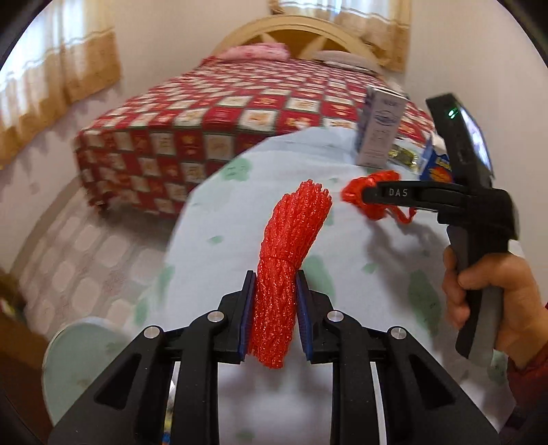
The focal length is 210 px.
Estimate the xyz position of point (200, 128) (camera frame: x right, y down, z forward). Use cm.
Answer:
(-18.8, -24.7, 47.5)

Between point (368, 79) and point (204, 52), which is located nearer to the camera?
point (368, 79)

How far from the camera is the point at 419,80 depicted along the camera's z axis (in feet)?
4.780

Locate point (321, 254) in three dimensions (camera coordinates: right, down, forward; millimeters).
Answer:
(46, 29, 202)

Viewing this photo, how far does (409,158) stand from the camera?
12.47 inches

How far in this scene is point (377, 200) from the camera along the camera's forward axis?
16.3cm

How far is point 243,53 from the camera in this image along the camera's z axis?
55.49 inches

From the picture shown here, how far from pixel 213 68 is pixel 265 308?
174.9cm

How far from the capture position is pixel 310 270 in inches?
7.49

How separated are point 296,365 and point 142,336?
0.116m

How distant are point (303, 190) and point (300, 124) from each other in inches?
14.52

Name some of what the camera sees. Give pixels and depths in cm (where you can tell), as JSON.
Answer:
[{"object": "bunched red net bag", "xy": [291, 259]}, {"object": "table", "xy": [342, 164], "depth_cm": 30.9}]

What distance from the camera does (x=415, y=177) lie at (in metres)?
0.302

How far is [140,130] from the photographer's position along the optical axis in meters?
0.509

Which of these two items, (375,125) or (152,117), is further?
(152,117)

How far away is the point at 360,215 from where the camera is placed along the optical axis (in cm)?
23.7

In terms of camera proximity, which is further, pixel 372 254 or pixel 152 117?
pixel 152 117

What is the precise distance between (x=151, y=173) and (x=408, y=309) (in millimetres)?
781
